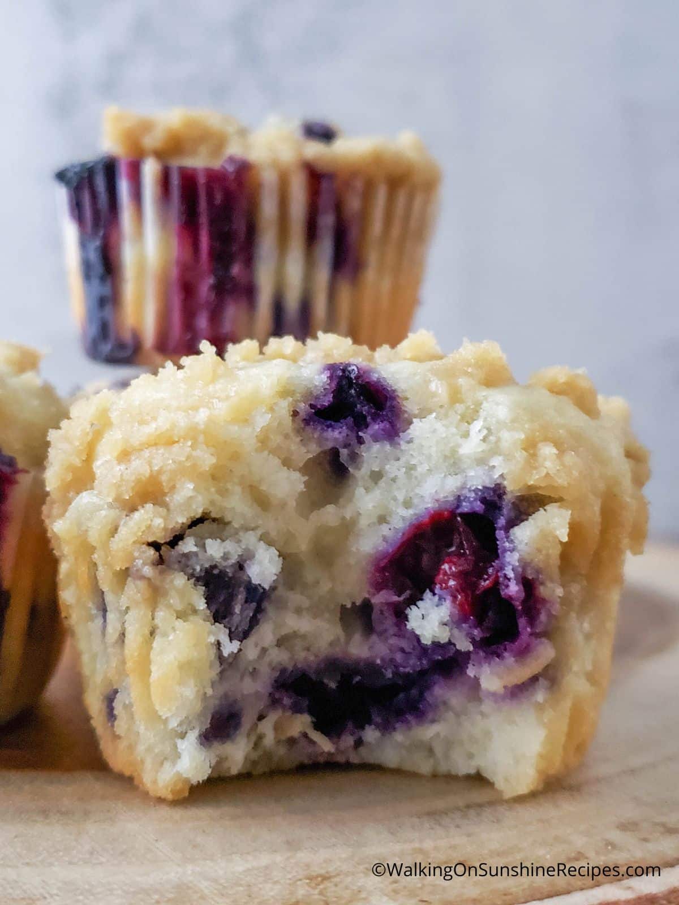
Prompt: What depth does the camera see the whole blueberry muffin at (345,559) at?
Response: Maybe 0.157 m.

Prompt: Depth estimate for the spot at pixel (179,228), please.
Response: 0.202 m.

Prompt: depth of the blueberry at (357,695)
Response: That's 0.163 m.

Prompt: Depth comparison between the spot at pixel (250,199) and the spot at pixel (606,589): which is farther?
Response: I'd go with the spot at pixel (250,199).

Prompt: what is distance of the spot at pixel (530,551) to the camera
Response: I'd estimate 0.152 m.

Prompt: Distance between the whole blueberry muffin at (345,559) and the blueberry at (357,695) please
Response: ~0.018 m

